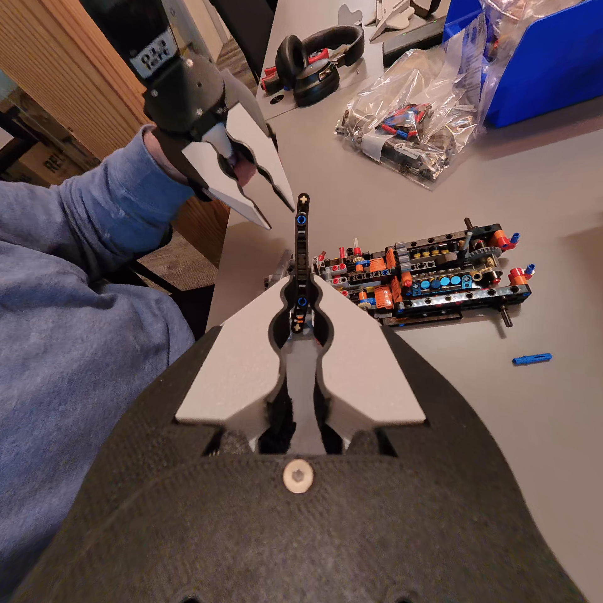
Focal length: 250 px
camera proximity the loose blue pin at <532, 359> vs the long black beam at <301, 248>: long black beam
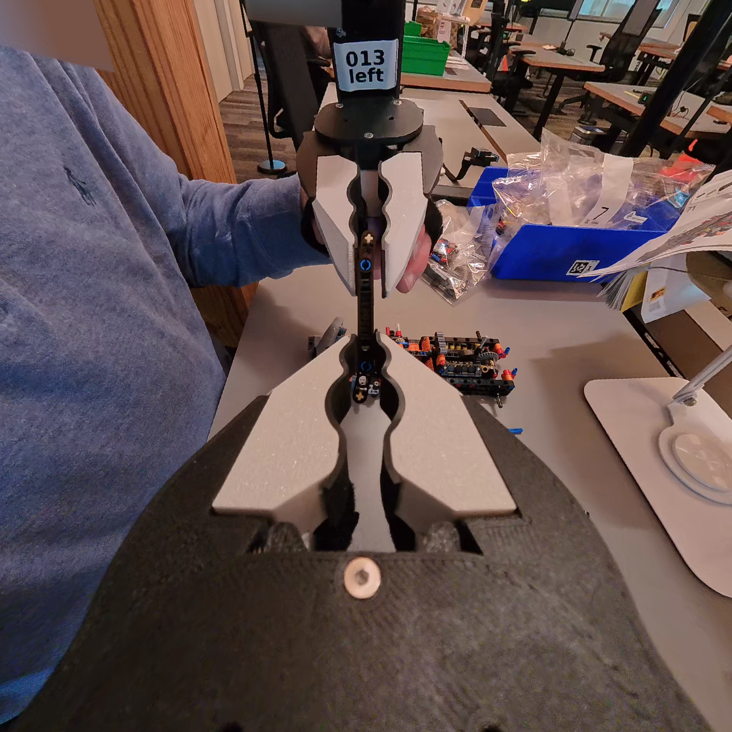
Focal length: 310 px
camera proximity the grey table at <554, 356> vs the long black Technic beam at <365, 317>: long black Technic beam
